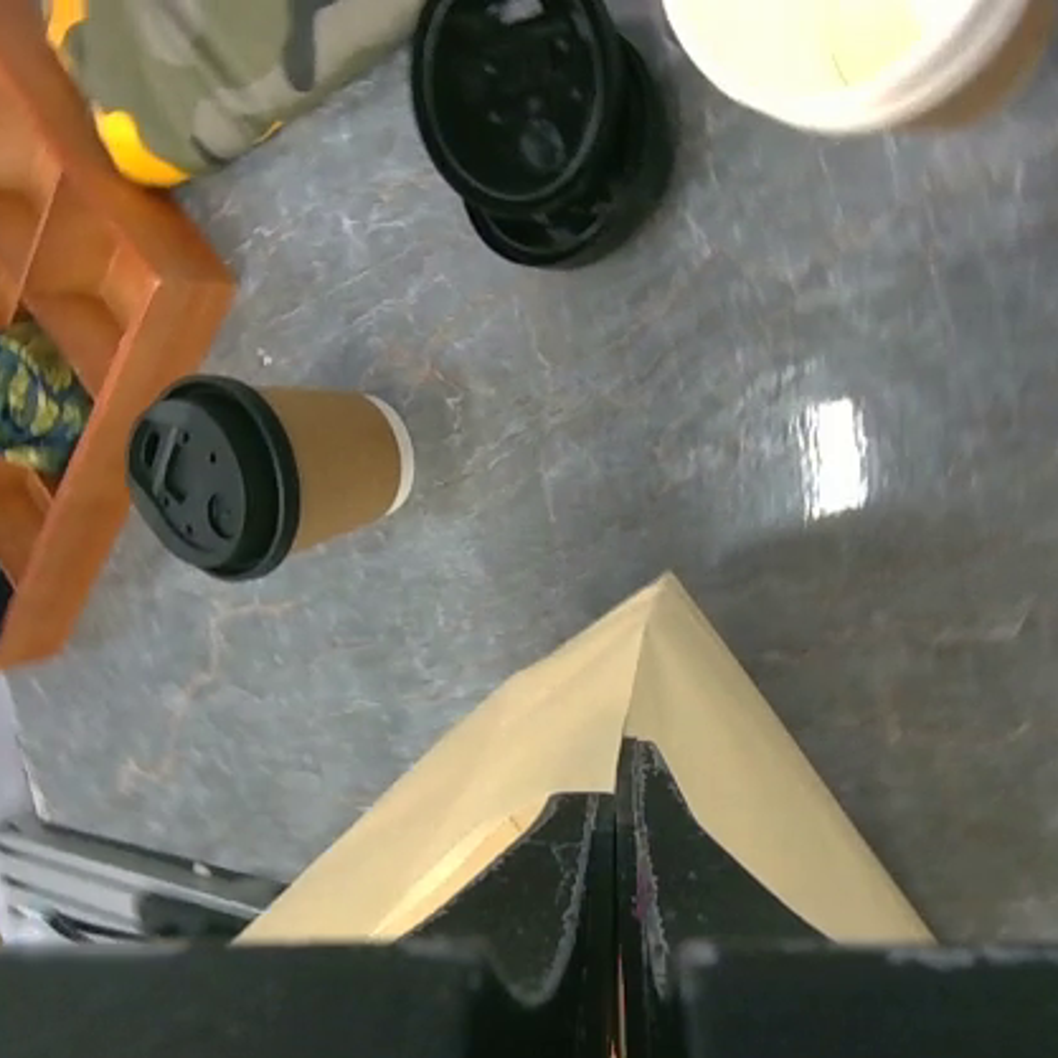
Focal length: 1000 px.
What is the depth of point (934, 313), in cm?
34.3
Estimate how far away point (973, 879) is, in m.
0.384
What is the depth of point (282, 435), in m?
0.404
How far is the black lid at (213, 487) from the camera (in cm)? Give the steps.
Physical span ~ 8.1 cm
Edge pixels: (213, 376), (213, 572)
Span in pixels = 572 - 376 = 196 px
Distance from the camera = focal length * physical span / span in pixels = 1000 * 8.1 / 196 = 41.3 cm
